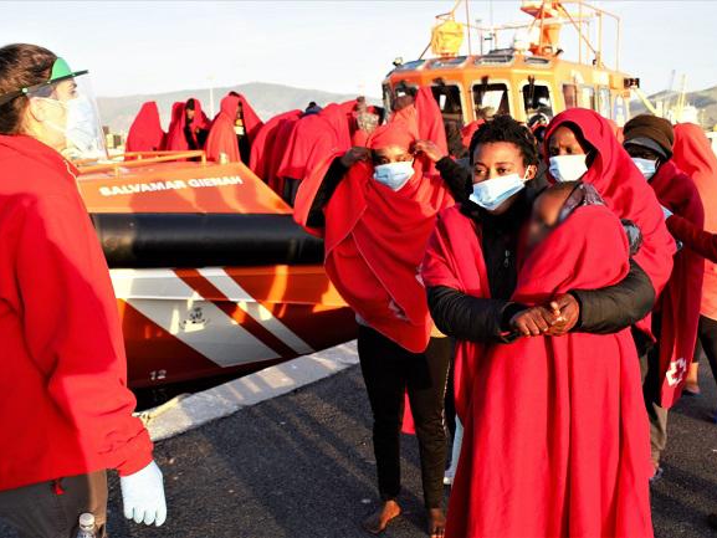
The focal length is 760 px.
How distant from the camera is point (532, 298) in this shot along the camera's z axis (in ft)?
7.06

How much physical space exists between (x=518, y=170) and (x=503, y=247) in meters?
0.27

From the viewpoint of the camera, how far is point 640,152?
4013 millimetres

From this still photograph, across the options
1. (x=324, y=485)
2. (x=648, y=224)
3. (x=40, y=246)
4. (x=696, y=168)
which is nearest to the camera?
(x=40, y=246)

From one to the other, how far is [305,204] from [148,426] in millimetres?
1744

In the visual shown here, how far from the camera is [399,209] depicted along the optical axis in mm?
3478

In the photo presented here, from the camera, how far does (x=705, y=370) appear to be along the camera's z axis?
18.4 ft

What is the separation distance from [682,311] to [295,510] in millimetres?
2135

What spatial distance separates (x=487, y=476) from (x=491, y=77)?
713 cm

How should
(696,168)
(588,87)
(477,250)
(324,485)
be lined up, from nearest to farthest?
(477,250)
(324,485)
(696,168)
(588,87)

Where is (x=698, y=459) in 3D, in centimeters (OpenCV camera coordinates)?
(184, 103, 414)

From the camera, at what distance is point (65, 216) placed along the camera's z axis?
168 cm

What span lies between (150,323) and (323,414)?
63.8 inches

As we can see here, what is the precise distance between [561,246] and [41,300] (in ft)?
4.44

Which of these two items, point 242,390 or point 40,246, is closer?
point 40,246

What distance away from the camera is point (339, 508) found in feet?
11.7

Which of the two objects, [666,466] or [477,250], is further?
[666,466]

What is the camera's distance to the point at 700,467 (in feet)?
13.2

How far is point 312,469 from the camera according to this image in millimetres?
3974

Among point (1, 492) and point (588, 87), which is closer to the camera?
point (1, 492)

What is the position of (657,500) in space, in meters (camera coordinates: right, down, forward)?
(1.44, 1.11, 3.67)

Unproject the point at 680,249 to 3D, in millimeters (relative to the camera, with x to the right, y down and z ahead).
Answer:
(1605, -99, 3804)

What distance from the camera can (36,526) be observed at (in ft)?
5.83
